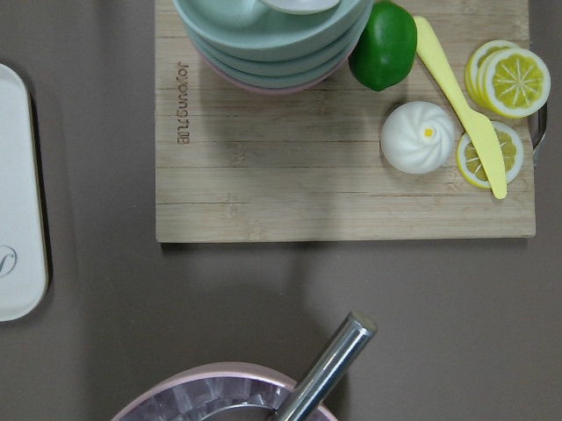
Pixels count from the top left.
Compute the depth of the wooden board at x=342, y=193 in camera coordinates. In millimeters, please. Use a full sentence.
From where the picture was taken, the wooden board at x=342, y=193 is about 351mm away.
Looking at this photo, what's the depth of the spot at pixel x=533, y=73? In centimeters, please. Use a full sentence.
The camera sees the spot at pixel x=533, y=73 at a depth of 34cm.
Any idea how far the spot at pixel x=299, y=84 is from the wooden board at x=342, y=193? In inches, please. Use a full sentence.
Measured in 3D, the distance from the spot at pixel x=299, y=84 to the wooden board at x=342, y=193 is 4in.
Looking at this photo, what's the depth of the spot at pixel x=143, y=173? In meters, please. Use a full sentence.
From the lens, the spot at pixel x=143, y=173 is about 0.36m away.
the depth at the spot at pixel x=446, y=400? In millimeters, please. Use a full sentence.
The z-distance from the camera to the spot at pixel x=446, y=400 is 367mm.
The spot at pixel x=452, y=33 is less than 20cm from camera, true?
no
